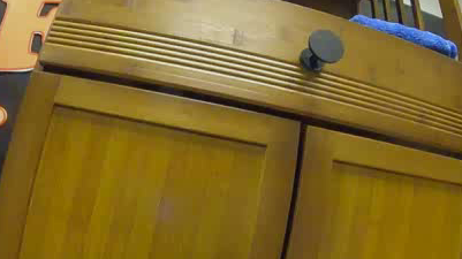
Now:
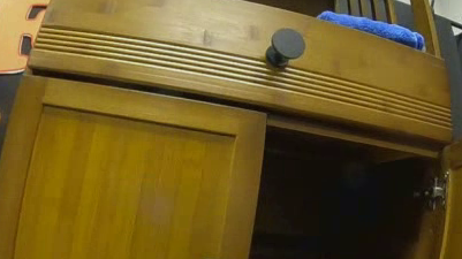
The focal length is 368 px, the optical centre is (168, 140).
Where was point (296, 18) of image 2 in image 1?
[330, 20]
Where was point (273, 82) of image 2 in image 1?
[307, 88]
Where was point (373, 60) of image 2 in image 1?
[409, 67]
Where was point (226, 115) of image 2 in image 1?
[255, 122]
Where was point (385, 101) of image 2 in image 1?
[420, 112]
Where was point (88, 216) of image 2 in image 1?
[101, 230]
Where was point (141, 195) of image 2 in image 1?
[160, 207]
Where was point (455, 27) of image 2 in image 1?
out of view
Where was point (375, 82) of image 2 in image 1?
[410, 90]
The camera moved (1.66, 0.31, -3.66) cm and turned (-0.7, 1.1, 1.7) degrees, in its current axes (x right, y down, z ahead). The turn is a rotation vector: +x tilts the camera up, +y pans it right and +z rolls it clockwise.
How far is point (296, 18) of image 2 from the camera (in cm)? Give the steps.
In image 1: (330, 20)
Lens distortion: too large to triangulate
Estimated depth ≈ 42.0 cm
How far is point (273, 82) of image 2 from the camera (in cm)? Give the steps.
In image 1: (307, 88)
Lens distortion: too large to triangulate
Estimated depth ≈ 39.8 cm
